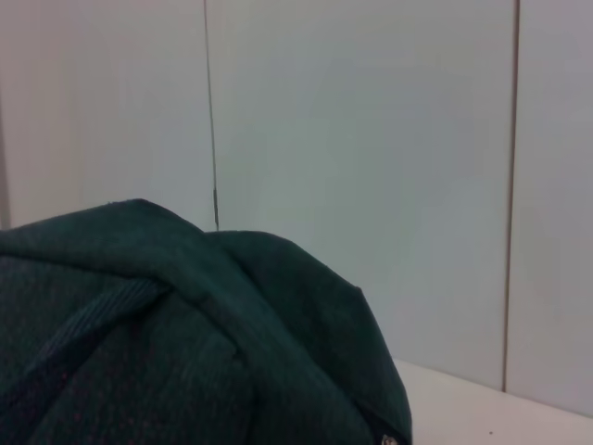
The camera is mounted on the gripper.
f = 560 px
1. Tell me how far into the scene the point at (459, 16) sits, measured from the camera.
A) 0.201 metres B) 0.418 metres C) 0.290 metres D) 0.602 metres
B
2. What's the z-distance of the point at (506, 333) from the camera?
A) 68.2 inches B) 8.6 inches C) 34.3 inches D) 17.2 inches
D
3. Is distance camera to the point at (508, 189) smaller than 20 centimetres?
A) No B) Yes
A
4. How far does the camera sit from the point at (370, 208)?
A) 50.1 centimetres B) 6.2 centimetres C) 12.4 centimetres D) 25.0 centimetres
A
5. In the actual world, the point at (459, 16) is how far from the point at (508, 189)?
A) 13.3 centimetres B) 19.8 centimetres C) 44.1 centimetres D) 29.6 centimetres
A
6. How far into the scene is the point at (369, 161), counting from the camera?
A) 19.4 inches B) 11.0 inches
A
